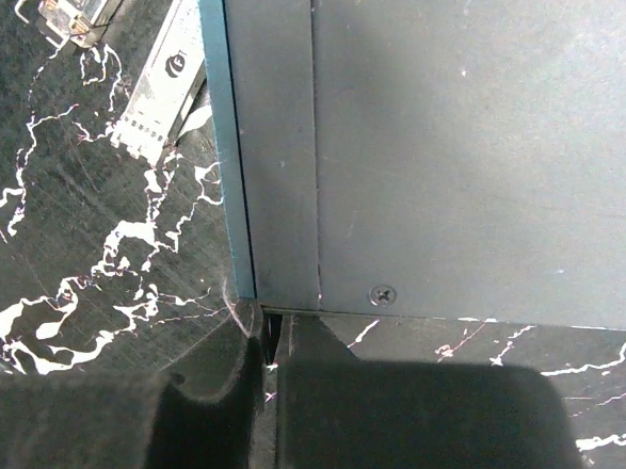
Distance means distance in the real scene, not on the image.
From the point at <334, 281> to the point at <123, 339> it is 12.1 centimetres.
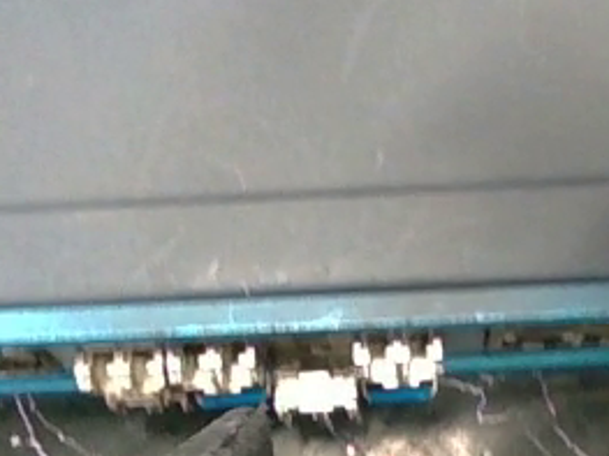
From the point at <357, 209> to the point at <40, 234> it is 4.8 centimetres.
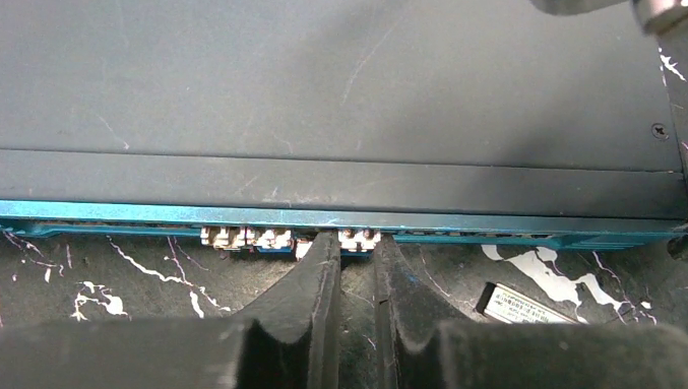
From the point at <472, 251> to the point at <466, 279> it is 1.2 centimetres.
